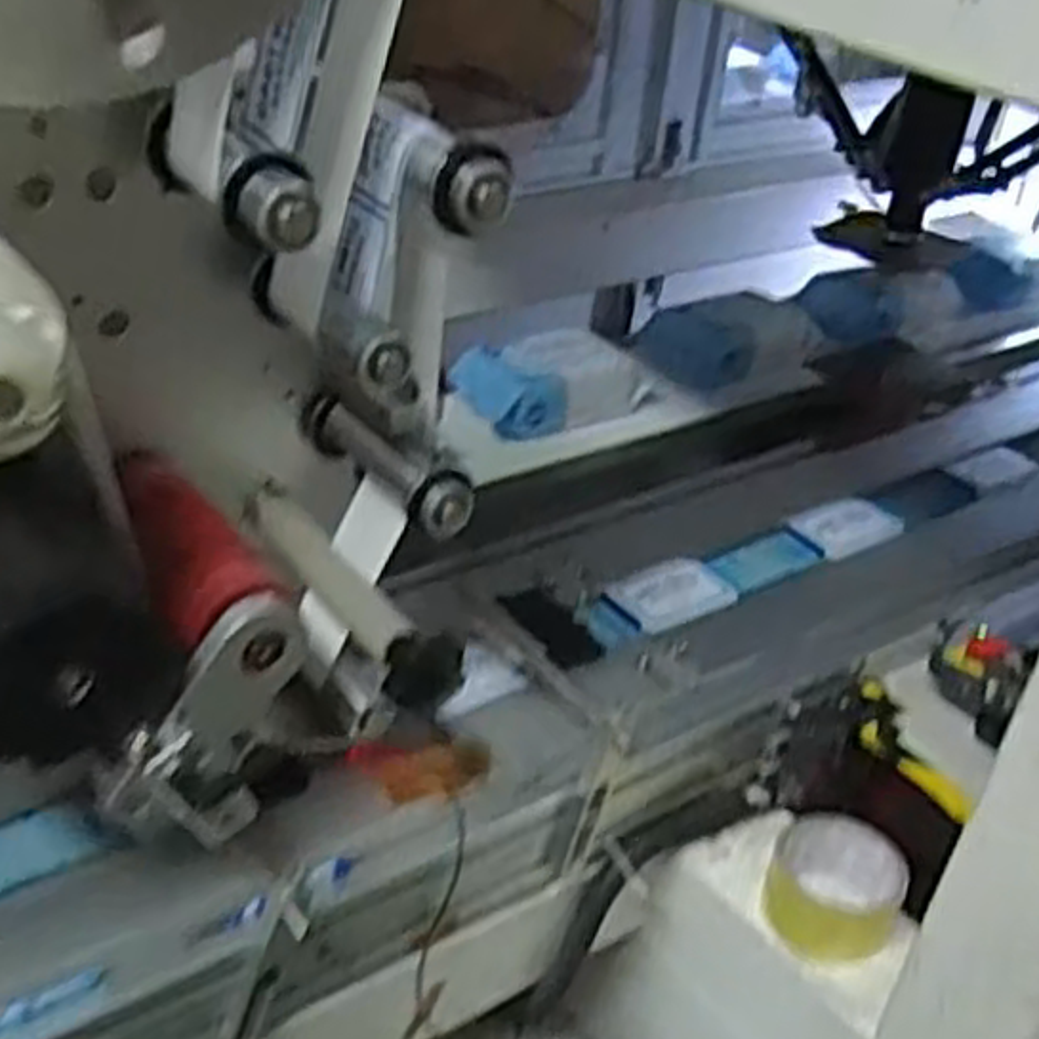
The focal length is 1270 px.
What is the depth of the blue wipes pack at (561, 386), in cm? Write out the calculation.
Edges: (461, 404), (638, 364)
True size ≈ 17.6 cm
Apparent size = √((638 - 461)² + (404 - 364)²) = 181 px
Distance = focal length · true size / apparent size = 1270 · 17.6 / 181 = 123.5 cm
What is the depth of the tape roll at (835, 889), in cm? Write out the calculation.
Edges: (835, 814), (835, 965)
True size ≈ 10.2 cm
Apparent size = 965 - 814 = 151 px
Distance = focal length · true size / apparent size = 1270 · 10.2 / 151 = 85.8 cm
